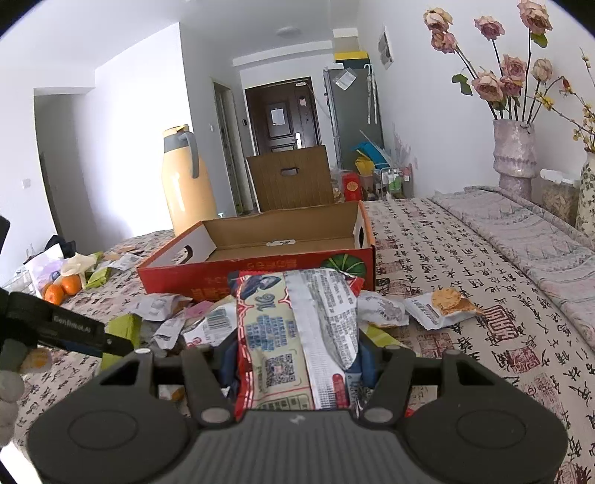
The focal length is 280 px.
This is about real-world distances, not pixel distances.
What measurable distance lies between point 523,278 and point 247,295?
36.8 cm

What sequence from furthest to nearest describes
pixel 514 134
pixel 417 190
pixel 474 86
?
pixel 417 190 > pixel 514 134 > pixel 474 86

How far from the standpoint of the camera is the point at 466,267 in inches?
13.85

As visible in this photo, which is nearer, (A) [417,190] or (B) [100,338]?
(B) [100,338]

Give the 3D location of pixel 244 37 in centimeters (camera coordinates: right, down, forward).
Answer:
(-77.4, -330.5, 287.3)

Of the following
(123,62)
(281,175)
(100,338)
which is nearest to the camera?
(100,338)

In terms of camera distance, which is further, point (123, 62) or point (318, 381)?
point (123, 62)

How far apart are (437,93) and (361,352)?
158.1 centimetres

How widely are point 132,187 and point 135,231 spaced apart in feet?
1.935

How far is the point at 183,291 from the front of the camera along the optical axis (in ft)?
1.157

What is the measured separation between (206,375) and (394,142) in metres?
2.727

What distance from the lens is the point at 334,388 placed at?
0.101 meters

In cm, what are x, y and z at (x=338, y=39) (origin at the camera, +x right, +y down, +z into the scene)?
(54.8, -314.0, 279.5)

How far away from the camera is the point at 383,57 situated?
5.959 ft

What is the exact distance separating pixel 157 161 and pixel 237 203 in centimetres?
131.9

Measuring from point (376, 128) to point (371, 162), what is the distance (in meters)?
0.588

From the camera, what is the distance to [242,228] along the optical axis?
0.544 metres

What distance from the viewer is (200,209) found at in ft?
2.313

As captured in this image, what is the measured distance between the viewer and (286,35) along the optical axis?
3.011 meters

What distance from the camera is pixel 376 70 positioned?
2.271 m

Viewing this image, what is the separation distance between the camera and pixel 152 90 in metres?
2.300

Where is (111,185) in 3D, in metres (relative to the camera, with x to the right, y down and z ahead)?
(-2.395, -1.059, 2.827)

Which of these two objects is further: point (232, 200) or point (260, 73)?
point (260, 73)
